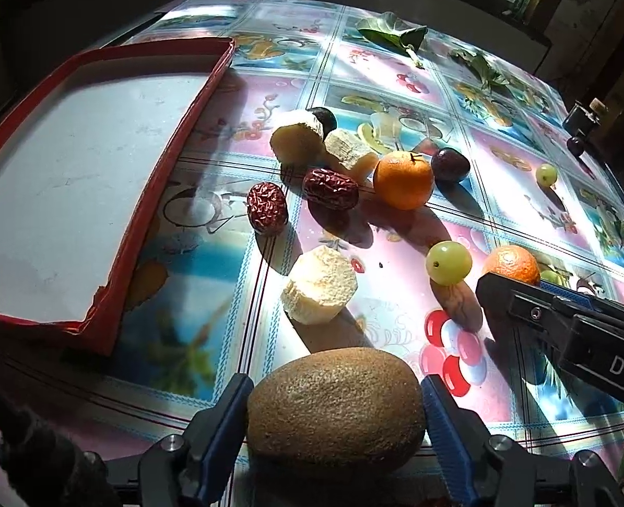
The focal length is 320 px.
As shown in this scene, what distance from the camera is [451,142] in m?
0.251

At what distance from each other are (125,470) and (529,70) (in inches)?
65.96

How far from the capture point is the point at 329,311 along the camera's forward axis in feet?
0.405

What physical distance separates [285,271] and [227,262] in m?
0.028

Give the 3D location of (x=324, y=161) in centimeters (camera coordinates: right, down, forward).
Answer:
(0.7, -5.6, 19.0)

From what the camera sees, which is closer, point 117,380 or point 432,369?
point 117,380

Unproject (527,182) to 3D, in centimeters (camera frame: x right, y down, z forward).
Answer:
(19.6, -7.3, 24.6)

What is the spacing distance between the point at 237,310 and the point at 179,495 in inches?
3.51

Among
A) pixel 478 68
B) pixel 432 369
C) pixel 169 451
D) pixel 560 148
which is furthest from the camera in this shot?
pixel 478 68

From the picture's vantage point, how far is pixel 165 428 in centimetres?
10.2

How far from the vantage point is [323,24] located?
1.328 feet

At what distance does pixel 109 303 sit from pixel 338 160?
13.9 cm

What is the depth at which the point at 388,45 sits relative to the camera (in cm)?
39.6

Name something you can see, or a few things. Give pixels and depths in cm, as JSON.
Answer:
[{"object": "shallow red tray", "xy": [164, 170], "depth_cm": 14.8}, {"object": "bench", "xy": [524, 402], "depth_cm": 12.7}, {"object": "pale banana chunk", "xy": [320, 285], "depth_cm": 12.3}, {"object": "brown kiwi", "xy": [336, 410], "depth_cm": 8.3}, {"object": "dark plum", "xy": [450, 165], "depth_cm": 19.9}]

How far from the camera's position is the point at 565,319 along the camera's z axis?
0.080 metres

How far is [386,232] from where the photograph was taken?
17.6 cm

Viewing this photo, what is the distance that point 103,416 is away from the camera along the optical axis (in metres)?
0.099

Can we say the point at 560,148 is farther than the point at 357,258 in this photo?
Yes
